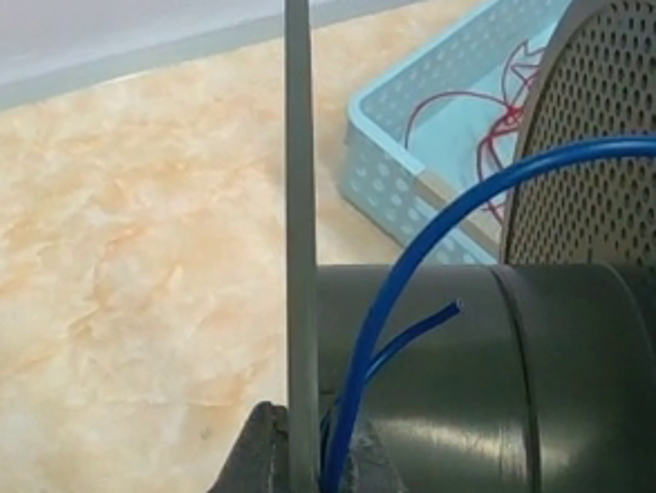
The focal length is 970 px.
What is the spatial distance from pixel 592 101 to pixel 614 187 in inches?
0.78

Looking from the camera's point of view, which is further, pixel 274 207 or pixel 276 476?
pixel 274 207

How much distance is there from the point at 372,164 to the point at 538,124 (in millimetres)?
361

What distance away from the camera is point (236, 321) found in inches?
22.89

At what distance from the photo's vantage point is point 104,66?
687mm

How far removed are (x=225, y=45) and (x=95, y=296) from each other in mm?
239

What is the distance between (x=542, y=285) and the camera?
180mm

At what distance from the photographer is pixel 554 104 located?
0.218 m

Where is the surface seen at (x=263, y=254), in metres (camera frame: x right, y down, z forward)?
(-0.041, 0.006, 0.612)

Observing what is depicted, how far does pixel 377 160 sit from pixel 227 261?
4.41 inches

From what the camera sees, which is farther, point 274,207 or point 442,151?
point 442,151

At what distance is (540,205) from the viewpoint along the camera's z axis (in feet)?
0.750

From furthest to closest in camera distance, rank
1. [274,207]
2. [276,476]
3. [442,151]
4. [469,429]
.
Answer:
[442,151] → [274,207] → [469,429] → [276,476]

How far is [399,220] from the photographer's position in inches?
24.16

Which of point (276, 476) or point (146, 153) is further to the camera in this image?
point (146, 153)

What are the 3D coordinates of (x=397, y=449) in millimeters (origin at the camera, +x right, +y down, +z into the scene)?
(11, 34, 159)

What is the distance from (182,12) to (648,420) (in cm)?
60.3

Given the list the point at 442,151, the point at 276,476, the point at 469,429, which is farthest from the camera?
the point at 442,151

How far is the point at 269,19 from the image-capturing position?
0.748m

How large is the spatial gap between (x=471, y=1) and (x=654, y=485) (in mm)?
677

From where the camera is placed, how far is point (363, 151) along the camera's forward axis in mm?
590

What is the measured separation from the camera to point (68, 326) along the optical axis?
1.836ft

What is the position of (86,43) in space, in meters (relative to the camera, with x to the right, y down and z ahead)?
(-0.170, -0.142, 0.686)
